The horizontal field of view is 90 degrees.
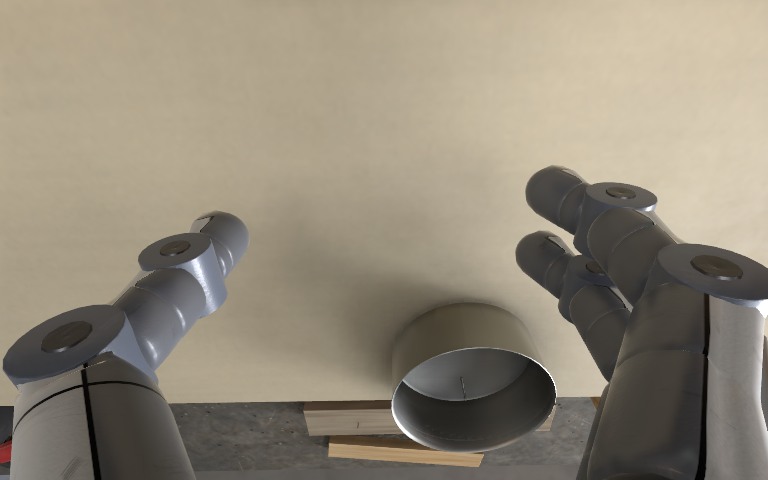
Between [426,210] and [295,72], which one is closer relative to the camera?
[295,72]

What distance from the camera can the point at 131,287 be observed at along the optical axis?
8.8 cm

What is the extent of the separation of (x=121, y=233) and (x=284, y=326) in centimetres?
11.4

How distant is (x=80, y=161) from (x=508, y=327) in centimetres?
25.9

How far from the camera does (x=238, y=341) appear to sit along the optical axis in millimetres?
271

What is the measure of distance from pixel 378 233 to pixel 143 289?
14.8 cm

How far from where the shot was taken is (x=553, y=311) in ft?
0.838

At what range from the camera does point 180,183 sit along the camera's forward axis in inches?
8.27

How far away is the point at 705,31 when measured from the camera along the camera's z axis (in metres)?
0.171

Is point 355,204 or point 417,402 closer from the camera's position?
point 355,204

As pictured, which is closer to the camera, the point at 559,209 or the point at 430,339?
the point at 559,209

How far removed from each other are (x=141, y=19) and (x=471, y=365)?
27.9 cm

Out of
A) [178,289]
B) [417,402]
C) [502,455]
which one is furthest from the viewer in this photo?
[502,455]

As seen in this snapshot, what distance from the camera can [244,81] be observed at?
7.21 inches

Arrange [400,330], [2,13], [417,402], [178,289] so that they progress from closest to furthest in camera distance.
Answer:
[178,289] → [2,13] → [400,330] → [417,402]

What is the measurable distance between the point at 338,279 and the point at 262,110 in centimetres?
10.8

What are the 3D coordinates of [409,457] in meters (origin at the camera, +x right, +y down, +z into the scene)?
(0.050, 0.424, 0.747)

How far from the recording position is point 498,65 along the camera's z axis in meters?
0.179

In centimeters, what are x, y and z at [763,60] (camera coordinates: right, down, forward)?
(17.5, -8.3, 17.7)

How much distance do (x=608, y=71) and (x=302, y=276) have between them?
197mm

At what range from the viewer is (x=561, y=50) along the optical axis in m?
0.176

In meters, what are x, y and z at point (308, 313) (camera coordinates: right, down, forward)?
(-0.051, 0.049, 0.258)

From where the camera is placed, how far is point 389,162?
8.01 inches
